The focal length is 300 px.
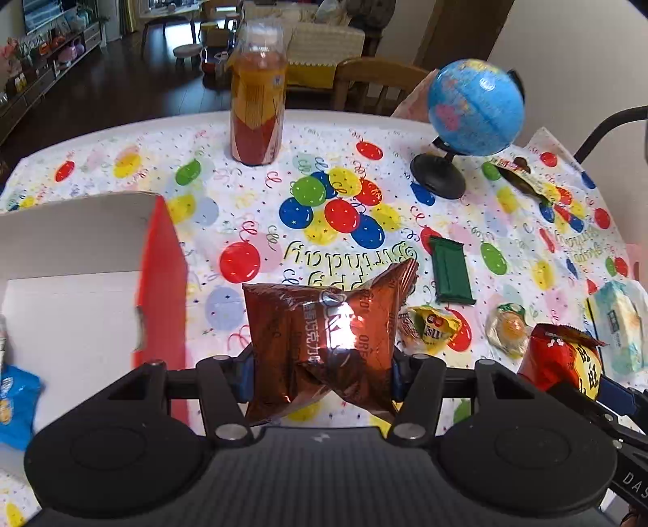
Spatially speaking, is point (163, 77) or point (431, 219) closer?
point (431, 219)

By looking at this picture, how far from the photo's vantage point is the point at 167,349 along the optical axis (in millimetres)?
198

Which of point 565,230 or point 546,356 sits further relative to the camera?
point 565,230

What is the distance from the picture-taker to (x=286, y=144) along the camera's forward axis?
0.423 metres

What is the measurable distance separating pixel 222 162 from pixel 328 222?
0.568 feet

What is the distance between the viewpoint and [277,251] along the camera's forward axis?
324mm

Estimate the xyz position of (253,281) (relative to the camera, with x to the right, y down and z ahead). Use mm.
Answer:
(-68, 12, 299)

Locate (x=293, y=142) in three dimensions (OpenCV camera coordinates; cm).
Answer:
(-4.2, -19.2, 42.9)

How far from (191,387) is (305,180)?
337 mm

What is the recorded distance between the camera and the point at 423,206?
40.2 cm

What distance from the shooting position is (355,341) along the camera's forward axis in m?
0.112

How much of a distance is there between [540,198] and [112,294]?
71.1cm

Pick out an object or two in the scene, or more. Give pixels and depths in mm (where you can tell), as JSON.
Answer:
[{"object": "brown Oreo bag", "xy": [324, 341], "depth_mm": 112}, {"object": "blue packet", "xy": [16, 405]}]

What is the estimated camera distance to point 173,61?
2.118 m

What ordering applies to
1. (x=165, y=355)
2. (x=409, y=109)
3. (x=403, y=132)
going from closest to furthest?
(x=165, y=355) < (x=403, y=132) < (x=409, y=109)

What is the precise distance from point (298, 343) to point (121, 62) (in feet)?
11.937

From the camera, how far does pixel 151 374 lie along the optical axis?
3.25 inches

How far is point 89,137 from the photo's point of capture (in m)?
0.382
